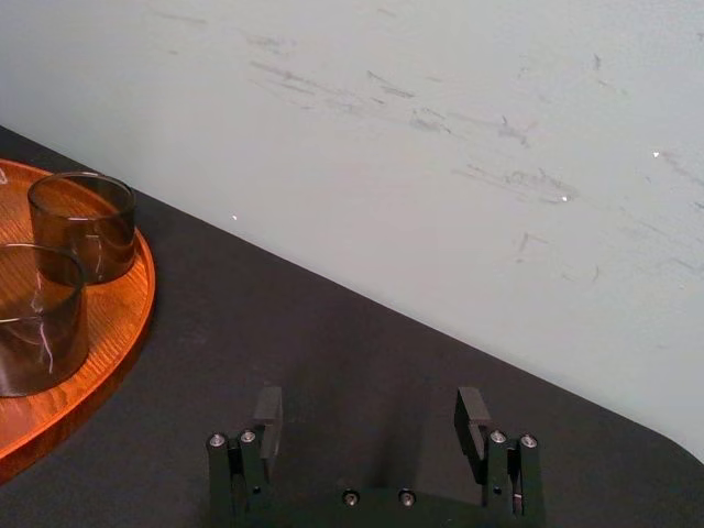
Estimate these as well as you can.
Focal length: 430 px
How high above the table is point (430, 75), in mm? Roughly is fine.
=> roughly 203 millimeters
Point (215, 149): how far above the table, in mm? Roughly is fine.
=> roughly 77 millimeters
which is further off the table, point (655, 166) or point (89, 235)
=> point (655, 166)
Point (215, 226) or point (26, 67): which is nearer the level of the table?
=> point (215, 226)
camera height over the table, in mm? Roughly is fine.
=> roughly 242 millimeters
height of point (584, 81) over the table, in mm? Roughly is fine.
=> roughly 235 millimeters
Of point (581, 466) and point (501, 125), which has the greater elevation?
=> point (501, 125)
